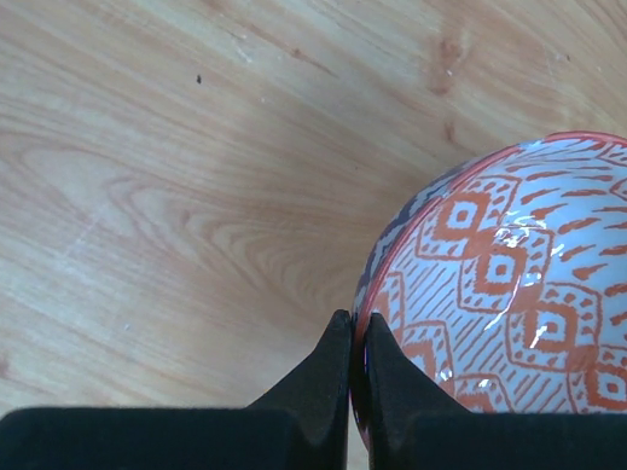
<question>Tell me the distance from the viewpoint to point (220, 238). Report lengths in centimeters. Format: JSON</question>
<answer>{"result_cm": 22.0}</answer>
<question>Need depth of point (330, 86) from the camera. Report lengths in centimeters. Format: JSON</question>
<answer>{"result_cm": 22.6}</answer>
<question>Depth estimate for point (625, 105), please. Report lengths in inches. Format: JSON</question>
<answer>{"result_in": 10.2}</answer>
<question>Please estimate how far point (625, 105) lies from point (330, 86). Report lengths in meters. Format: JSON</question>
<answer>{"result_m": 0.158}</answer>
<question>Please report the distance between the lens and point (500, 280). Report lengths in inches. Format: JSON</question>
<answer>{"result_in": 6.6}</answer>
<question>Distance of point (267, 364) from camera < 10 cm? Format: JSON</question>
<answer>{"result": false}</answer>
